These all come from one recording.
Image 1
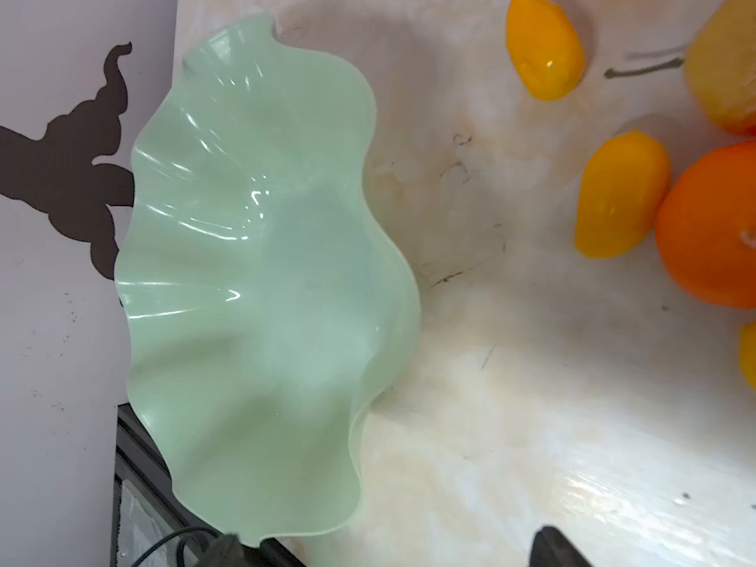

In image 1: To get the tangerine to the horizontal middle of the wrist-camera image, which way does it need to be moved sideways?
left
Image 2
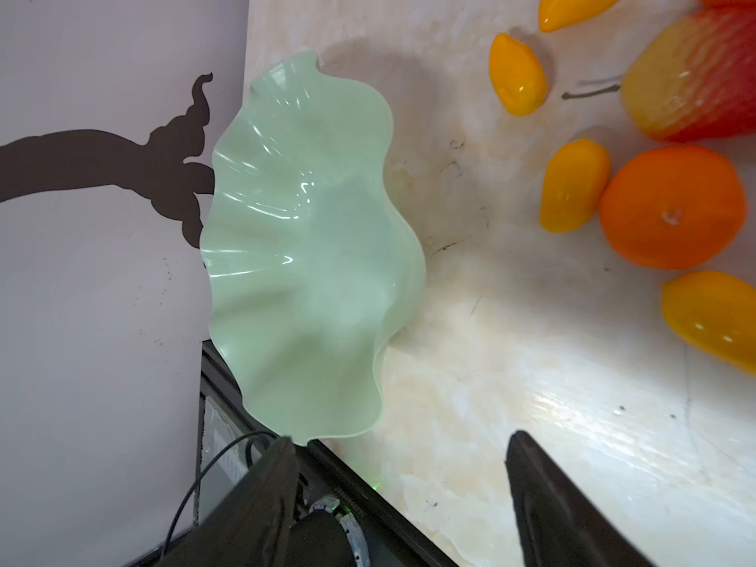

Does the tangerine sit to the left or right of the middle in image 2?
right
